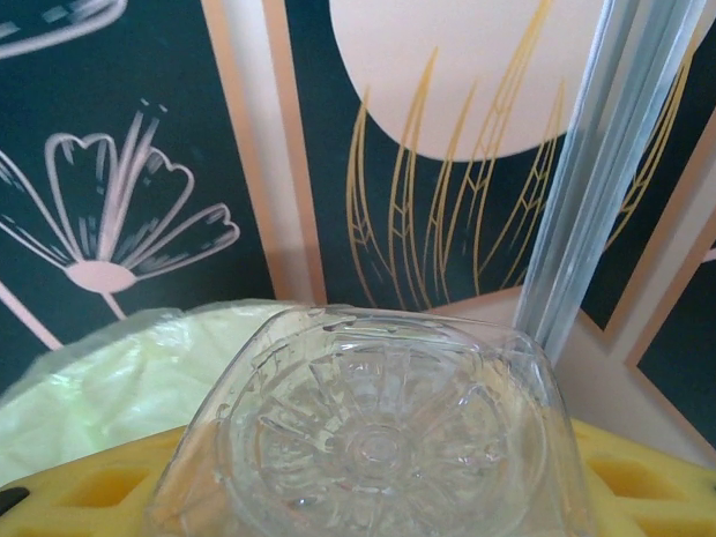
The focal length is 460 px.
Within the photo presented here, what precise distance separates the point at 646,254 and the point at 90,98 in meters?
0.407

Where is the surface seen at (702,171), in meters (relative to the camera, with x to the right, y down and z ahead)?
(0.234, -0.066, 0.309)

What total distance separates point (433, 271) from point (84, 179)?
286mm

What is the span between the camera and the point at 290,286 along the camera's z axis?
38.2 cm

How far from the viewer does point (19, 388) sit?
0.196m

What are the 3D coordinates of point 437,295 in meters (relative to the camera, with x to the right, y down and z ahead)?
(0.077, 0.026, 0.448)

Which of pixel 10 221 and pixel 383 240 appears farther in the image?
pixel 383 240

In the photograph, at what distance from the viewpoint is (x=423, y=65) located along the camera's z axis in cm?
29.2

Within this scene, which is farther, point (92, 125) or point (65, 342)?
point (65, 342)

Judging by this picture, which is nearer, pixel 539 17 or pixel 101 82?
pixel 101 82

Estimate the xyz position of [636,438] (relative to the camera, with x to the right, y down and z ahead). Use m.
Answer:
(0.256, 0.156, 0.416)

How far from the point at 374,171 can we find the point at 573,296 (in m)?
0.244

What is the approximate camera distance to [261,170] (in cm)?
30.6

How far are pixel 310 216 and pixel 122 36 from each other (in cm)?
16.0

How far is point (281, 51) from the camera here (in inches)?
10.28

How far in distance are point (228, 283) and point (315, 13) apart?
20.3cm

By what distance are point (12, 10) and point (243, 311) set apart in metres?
0.178

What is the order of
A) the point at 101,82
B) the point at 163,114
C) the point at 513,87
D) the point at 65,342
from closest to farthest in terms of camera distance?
the point at 101,82
the point at 163,114
the point at 513,87
the point at 65,342

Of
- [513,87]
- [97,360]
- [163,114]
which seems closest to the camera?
[97,360]

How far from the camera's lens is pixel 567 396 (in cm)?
50.0

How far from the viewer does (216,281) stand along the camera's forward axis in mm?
354

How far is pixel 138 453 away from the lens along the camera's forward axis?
0.073 meters

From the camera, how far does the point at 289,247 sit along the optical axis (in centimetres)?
35.5
